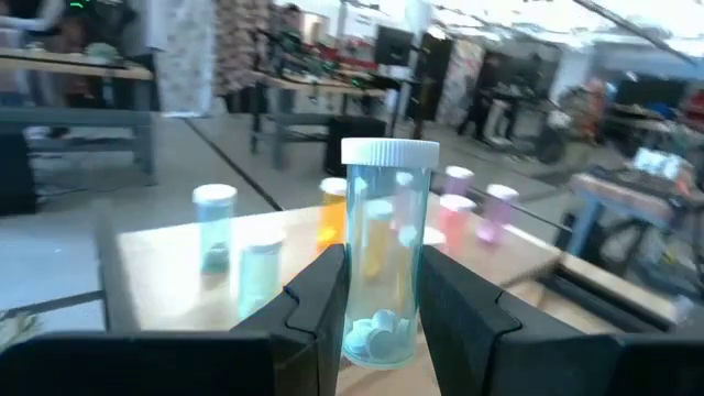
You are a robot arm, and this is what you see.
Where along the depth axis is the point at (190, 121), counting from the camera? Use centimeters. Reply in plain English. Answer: Somewhere near 447 cm.
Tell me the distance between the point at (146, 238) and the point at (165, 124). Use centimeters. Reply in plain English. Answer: About 451 cm, straight-line.
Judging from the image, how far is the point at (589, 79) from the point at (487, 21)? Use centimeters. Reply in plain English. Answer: My estimate is 170 cm.
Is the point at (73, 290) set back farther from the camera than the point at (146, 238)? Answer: yes
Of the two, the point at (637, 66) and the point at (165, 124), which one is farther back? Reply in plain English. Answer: That would be the point at (637, 66).
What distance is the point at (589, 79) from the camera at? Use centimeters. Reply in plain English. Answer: Looks like 514 cm.
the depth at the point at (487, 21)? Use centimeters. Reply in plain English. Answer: Its depth is about 527 cm.
